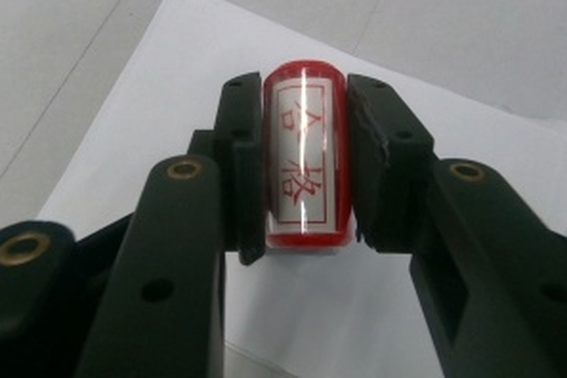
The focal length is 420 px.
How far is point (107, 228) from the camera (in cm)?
7.7
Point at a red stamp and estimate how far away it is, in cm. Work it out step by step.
Position in the image: (306, 157)
Endpoints: (307, 60), (307, 249)
Span in the image = 249 - 60 = 189 px
Actual span ≈ 4.7 cm
Distance from the camera = focal length · actual span / span in the image = 420 · 4.7 / 189 = 10.4 cm
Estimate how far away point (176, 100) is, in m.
0.147
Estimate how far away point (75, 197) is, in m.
0.136
